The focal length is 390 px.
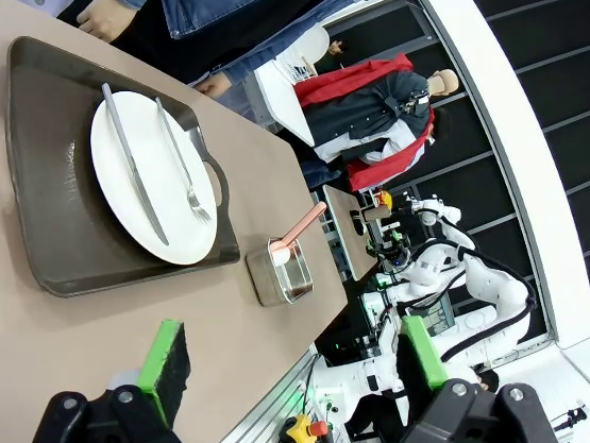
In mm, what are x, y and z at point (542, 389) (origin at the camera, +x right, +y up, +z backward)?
(2553, -1723, -3136)

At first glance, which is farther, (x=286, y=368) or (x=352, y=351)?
(x=352, y=351)

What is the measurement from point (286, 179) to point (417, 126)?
122.8cm

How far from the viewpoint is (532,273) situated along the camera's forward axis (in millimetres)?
4238

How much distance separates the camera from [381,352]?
6.848 feet

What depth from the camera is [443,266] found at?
135.1 centimetres

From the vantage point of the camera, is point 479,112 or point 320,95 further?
point 479,112

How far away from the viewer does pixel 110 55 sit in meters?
0.505

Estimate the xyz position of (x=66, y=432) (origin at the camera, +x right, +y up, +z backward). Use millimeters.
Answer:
(-63, -59, -83)

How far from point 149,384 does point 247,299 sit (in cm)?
54.9

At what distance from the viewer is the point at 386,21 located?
16.002 feet

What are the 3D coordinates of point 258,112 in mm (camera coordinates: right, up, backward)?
(-133, 404, -1384)

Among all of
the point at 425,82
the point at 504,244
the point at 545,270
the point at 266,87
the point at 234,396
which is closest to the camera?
the point at 234,396

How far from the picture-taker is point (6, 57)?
0.284m

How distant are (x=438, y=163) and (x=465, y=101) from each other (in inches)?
35.39

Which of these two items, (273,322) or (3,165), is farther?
(273,322)

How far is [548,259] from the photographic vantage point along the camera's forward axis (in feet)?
12.772

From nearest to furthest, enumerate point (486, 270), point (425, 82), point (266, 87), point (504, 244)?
1. point (486, 270)
2. point (266, 87)
3. point (425, 82)
4. point (504, 244)

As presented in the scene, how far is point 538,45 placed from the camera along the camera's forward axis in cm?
388.0

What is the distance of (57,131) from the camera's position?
1.202ft

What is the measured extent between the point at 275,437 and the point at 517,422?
872mm

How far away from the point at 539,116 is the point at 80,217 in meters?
4.961

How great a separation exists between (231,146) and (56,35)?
0.469 metres
